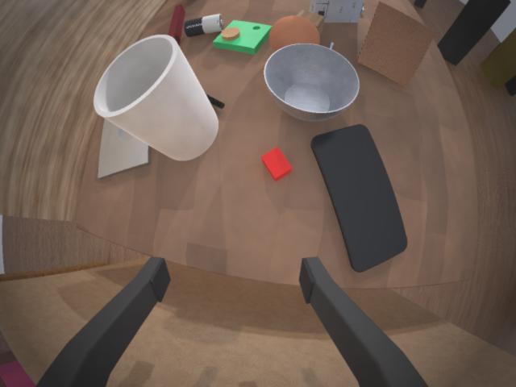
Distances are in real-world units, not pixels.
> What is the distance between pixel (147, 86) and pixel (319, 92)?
roughly 20.4 centimeters
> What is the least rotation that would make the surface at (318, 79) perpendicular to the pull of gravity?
roughly 56 deg
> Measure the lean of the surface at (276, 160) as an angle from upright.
roughly 90 deg
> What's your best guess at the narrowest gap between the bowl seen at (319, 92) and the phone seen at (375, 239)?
roughly 1.5 centimeters
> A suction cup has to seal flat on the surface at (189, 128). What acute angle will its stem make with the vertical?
roughly 89 deg
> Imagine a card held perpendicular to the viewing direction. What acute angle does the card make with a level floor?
roughly 10 deg
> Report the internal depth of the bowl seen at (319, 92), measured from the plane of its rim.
roughly 5.1 centimeters
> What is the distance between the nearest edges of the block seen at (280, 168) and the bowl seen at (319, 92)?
roughly 3.6 centimeters
